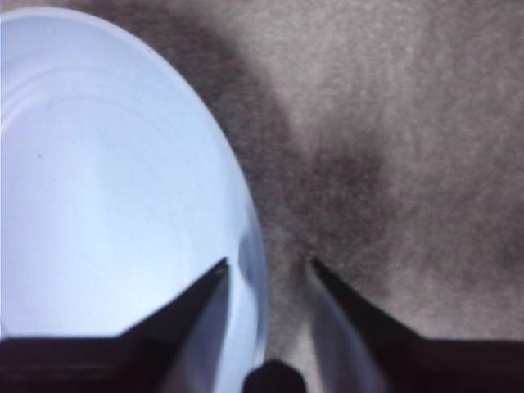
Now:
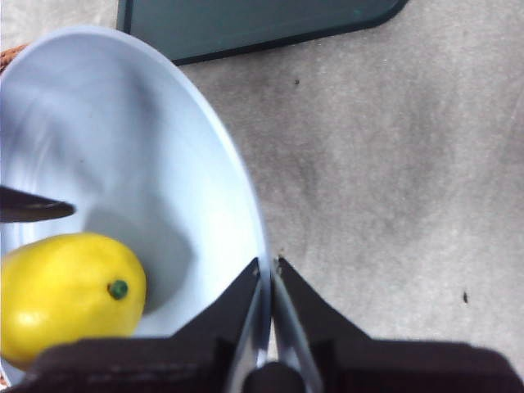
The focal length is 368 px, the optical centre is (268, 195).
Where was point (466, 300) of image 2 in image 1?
hidden
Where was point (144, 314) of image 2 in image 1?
out of view
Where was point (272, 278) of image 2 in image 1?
on the gripper
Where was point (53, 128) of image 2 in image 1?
out of view
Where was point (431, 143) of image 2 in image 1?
[384, 123]
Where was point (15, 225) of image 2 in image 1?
out of view
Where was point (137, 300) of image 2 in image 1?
out of view
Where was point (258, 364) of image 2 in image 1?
moved
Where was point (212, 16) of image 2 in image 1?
out of view
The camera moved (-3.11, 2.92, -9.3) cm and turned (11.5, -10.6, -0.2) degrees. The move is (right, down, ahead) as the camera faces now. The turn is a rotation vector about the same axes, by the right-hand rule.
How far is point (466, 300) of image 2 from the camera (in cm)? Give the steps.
In image 1: hidden, so can't triangulate
Depth ≈ 19.3 cm
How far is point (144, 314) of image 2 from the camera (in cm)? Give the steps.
In image 1: out of view, so can't triangulate
Depth ≈ 19.0 cm
